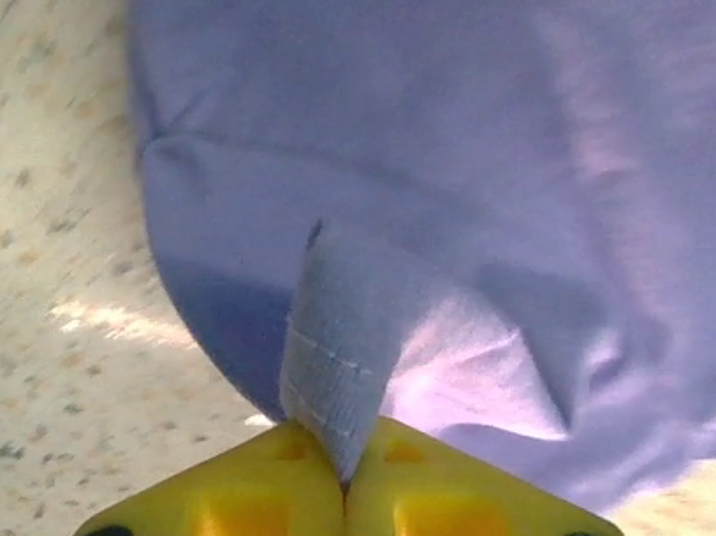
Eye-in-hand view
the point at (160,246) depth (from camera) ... 0.15m
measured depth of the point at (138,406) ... 0.16m
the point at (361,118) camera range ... 0.15m
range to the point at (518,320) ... 0.17m
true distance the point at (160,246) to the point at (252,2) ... 0.06m
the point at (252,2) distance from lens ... 0.14m
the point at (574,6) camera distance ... 0.16m
